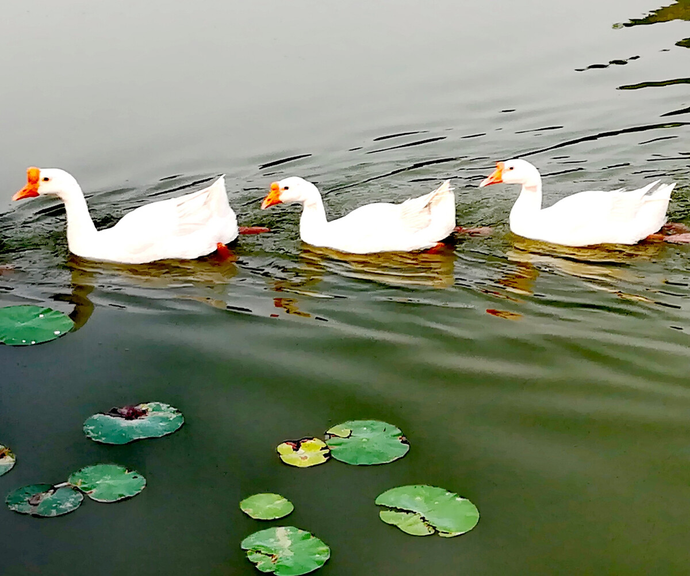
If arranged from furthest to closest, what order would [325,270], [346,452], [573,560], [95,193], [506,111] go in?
1. [506,111]
2. [95,193]
3. [325,270]
4. [346,452]
5. [573,560]

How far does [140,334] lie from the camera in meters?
6.88

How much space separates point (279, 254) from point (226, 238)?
541 millimetres

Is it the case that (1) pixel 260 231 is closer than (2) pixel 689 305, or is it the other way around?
(2) pixel 689 305

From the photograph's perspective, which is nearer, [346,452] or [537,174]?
[346,452]

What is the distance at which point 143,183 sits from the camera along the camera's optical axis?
33.7ft

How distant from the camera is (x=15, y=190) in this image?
33.2 feet

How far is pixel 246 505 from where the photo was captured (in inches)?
187

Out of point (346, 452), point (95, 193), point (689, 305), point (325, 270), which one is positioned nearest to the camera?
point (346, 452)

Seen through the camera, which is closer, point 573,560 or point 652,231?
point 573,560

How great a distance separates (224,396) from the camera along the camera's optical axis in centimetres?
589

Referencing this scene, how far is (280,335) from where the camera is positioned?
267 inches

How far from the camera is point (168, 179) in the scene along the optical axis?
408 inches

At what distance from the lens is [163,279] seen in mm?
8016

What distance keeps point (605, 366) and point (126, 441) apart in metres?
3.18

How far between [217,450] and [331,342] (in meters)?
1.60

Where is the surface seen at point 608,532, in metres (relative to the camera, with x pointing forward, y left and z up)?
(4.52, -1.33, -1.23)

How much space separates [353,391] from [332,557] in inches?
63.1

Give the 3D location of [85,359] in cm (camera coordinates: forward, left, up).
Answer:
(650, 188, -52)

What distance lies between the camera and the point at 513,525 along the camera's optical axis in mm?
4598

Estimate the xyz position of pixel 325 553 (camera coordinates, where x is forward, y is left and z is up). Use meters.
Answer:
(4.41, 0.10, -1.30)

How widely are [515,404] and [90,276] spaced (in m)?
4.28

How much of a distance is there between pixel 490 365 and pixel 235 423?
5.96ft
